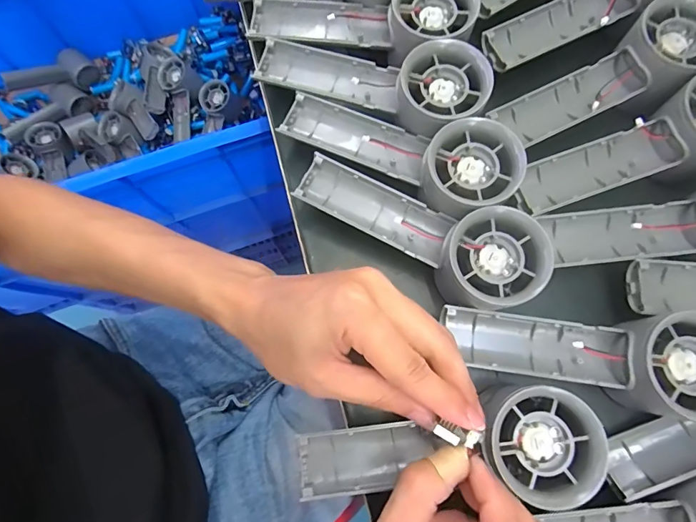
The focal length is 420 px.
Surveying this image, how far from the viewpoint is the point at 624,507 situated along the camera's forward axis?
0.225 metres

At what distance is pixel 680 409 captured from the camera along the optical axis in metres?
0.217

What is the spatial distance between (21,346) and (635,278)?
1.335 feet

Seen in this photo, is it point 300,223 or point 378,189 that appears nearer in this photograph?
point 378,189

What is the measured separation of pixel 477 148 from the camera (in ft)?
0.850

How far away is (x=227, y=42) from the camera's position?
0.774m

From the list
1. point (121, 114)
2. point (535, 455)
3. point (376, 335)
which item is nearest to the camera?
point (376, 335)

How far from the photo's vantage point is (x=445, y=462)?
19.7 centimetres

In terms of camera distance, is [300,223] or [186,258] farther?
[300,223]

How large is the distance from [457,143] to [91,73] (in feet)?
2.523

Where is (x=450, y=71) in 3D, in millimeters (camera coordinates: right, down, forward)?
(67, -124, 273)

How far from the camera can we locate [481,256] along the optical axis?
24.5 cm

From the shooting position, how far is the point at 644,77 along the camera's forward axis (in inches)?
11.08

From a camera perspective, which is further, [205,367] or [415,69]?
[205,367]

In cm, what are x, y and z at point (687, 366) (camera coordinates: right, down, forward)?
(18.6, 5.8, 22.9)

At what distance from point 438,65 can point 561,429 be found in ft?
0.751

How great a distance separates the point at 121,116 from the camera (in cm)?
71.4

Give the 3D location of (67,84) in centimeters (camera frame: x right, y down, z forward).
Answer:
(-50.2, -31.6, 74.7)

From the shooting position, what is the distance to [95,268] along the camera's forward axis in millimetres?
281

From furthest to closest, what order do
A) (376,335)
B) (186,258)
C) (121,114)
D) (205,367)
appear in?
(121,114) > (205,367) > (186,258) > (376,335)

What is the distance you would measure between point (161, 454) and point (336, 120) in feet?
0.975

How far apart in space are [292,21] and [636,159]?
0.264 metres

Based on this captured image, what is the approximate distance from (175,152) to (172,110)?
0.362 meters
